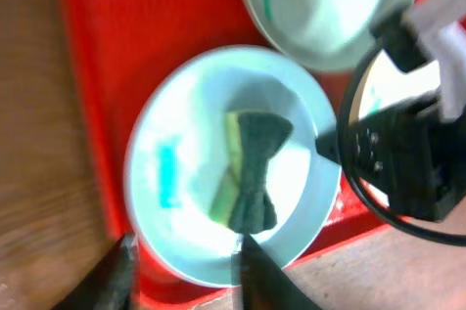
the plate at (240, 76) side relative to gripper (left/right) - Right
the sponge at (257, 129) lateral side - Right
